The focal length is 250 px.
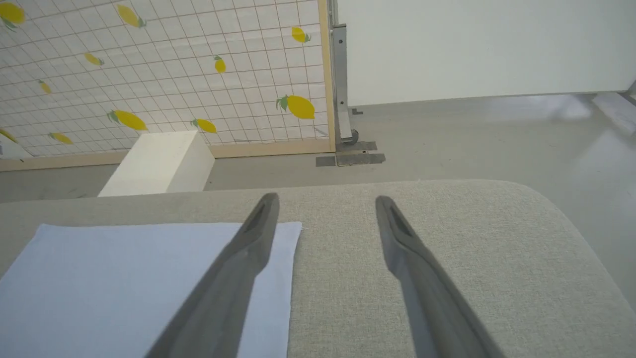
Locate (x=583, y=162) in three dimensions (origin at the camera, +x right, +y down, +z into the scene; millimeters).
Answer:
(917, -49, 808)

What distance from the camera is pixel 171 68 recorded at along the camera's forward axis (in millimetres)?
687

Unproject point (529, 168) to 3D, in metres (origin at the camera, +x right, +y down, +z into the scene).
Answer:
(0.714, -0.029, 0.807)

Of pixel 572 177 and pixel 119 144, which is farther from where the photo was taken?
pixel 119 144

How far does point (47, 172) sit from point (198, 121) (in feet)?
2.773

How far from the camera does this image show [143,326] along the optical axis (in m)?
0.240

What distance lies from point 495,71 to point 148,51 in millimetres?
1126

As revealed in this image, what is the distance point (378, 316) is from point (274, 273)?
0.383ft

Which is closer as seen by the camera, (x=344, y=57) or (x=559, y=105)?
(x=344, y=57)

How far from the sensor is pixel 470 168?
0.822 meters

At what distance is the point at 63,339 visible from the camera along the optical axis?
0.236 metres

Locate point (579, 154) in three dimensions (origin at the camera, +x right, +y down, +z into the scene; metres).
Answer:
(0.927, -0.078, 0.831)

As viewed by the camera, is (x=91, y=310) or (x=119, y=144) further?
(x=119, y=144)

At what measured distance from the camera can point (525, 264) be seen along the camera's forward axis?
266mm

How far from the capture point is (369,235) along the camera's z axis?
0.970 feet

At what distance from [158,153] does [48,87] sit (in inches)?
15.51

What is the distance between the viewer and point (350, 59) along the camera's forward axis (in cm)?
84.5

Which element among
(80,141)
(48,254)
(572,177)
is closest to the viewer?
(48,254)

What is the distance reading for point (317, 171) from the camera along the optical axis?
876mm

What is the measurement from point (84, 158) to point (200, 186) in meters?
0.582

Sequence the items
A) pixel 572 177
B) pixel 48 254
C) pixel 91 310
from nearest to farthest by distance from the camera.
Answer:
pixel 91 310 < pixel 48 254 < pixel 572 177

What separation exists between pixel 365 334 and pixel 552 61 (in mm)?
1142

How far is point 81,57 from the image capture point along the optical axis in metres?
0.658
